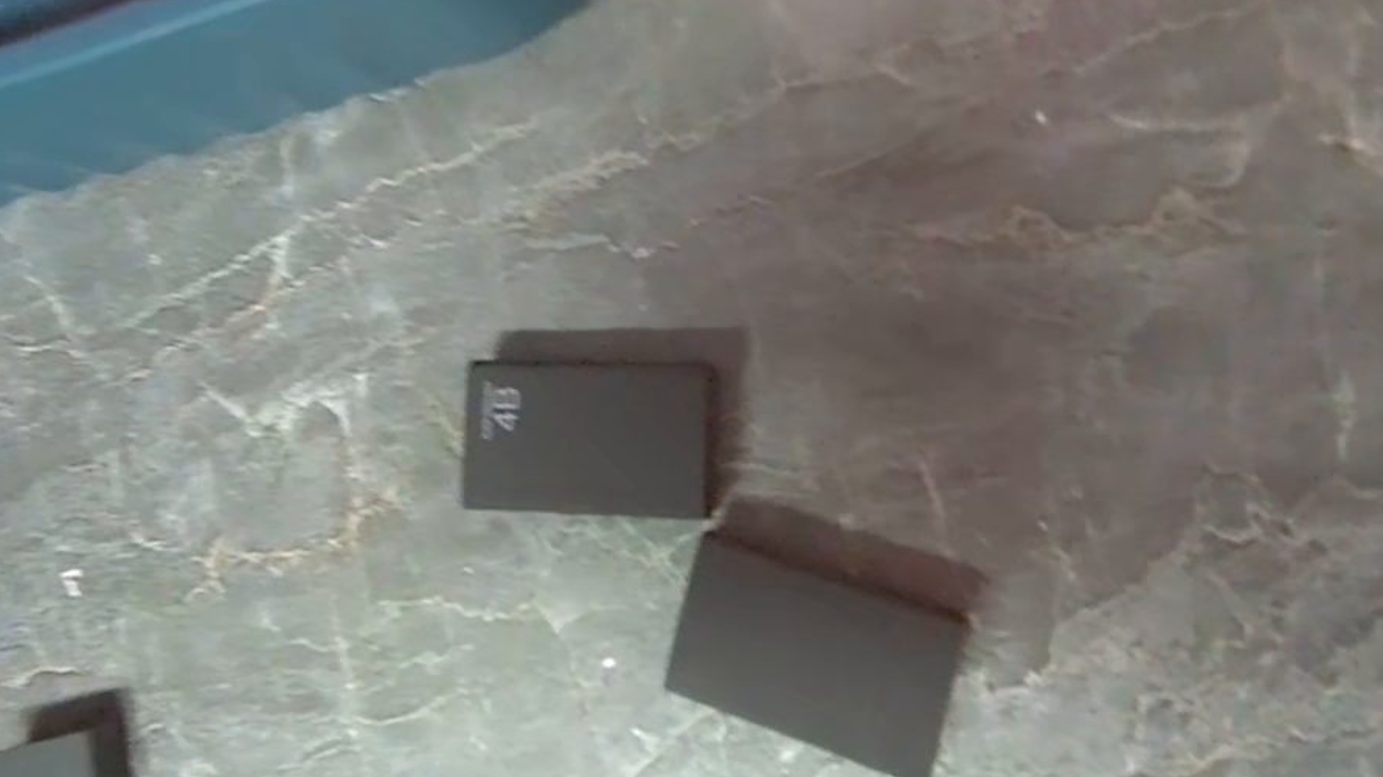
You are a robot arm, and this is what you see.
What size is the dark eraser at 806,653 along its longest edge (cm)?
4.4 centimeters.

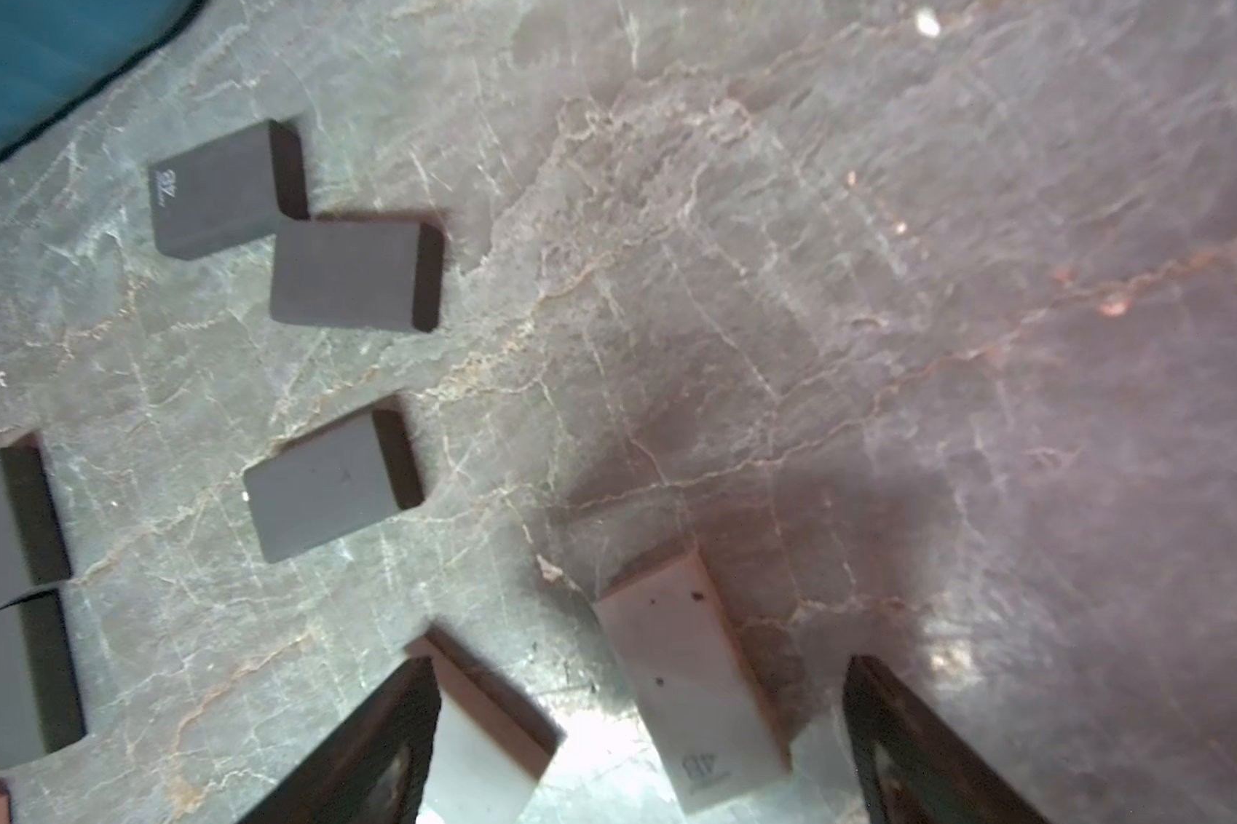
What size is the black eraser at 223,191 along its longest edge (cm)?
4.7 centimeters.

